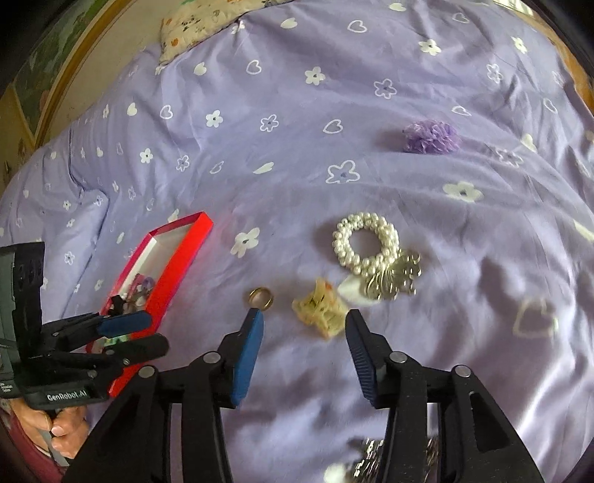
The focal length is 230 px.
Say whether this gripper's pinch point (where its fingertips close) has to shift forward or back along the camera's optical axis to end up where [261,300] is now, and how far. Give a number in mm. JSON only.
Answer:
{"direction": "forward", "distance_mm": 71}

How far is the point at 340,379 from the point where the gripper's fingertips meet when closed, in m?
0.049

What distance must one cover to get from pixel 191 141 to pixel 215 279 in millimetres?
408

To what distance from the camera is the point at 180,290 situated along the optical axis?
0.259m

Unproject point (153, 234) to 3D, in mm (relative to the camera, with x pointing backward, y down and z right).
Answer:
(-407, -44, -311)

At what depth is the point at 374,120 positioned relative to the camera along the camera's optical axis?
0.320m

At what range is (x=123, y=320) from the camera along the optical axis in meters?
0.156

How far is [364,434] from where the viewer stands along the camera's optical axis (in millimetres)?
98

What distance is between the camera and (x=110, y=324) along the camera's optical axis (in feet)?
0.472

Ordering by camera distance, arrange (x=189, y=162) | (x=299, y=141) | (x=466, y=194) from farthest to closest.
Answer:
(x=189, y=162), (x=299, y=141), (x=466, y=194)

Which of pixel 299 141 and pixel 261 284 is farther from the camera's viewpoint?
pixel 299 141

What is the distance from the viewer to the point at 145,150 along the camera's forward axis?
0.475m

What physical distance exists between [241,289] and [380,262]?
0.133 metres

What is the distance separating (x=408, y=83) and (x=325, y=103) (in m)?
0.169

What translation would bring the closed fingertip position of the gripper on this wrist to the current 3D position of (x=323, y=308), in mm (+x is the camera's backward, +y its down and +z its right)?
(-20, -1, 13)

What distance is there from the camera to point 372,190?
0.734 feet

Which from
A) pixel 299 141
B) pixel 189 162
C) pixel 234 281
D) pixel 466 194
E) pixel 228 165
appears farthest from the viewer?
pixel 189 162

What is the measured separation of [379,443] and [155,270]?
0.387 meters

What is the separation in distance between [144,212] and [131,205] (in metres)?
0.111

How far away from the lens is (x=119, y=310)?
0.907 ft

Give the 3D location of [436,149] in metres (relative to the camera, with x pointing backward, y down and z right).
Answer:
(-0.224, -0.130, 0.166)

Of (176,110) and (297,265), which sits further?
(176,110)

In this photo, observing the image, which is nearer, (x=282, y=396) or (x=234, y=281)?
(x=282, y=396)

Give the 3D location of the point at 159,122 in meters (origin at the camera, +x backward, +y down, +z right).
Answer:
(-0.426, -0.340, -0.364)

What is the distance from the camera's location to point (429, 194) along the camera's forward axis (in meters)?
0.185

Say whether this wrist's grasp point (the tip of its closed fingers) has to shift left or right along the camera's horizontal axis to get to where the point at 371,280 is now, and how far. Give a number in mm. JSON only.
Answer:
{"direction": "right", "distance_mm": 52}

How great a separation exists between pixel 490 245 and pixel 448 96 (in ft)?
1.127
